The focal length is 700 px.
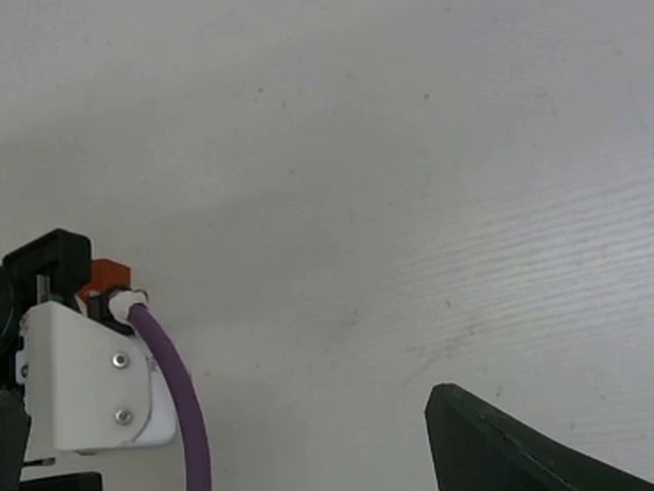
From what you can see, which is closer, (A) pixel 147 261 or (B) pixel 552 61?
(B) pixel 552 61

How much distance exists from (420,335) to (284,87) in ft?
0.57

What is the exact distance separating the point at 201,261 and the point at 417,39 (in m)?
0.18

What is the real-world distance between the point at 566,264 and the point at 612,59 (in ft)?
0.36

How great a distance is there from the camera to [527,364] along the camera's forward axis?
365 millimetres

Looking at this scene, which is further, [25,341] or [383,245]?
[383,245]

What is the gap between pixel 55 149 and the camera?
18.74 inches

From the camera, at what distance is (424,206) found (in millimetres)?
398

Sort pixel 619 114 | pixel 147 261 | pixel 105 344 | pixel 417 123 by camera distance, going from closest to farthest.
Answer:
pixel 105 344, pixel 619 114, pixel 417 123, pixel 147 261

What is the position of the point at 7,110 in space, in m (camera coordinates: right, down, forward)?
(-0.232, -0.098, 0.495)

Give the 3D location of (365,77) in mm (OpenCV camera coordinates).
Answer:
(22, -98, 425)

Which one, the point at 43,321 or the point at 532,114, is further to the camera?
the point at 532,114

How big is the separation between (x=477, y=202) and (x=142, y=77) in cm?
23.6

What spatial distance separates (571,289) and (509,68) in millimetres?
126

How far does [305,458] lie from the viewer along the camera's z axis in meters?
0.38

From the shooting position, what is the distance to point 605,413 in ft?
1.15

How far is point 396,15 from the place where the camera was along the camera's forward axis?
0.43 m

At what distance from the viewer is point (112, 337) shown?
243mm

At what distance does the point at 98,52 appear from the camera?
0.48 meters

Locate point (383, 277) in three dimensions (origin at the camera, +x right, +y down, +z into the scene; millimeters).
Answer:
(31, 18, 395)

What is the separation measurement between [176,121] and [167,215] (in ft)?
0.20

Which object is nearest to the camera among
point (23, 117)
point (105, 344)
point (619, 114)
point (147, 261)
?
point (105, 344)

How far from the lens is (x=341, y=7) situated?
0.44m
